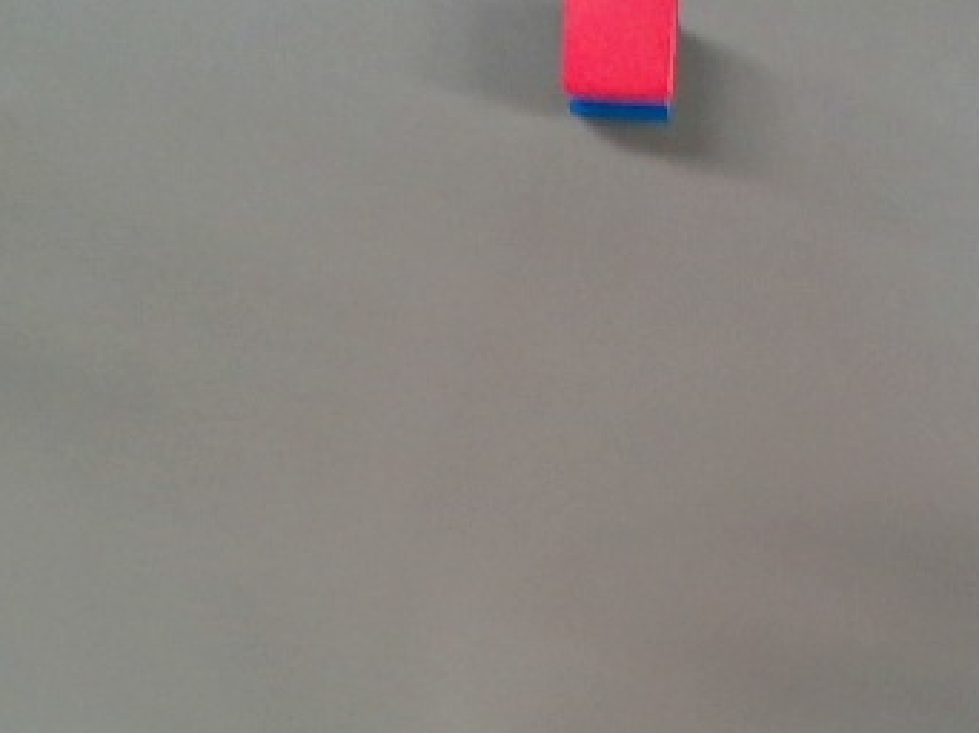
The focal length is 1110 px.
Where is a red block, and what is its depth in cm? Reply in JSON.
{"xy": [616, 21], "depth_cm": 48.1}
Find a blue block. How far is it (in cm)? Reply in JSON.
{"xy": [596, 110], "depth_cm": 54.2}
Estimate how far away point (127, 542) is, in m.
0.651
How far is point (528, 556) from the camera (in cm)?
65.1
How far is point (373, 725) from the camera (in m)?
0.683
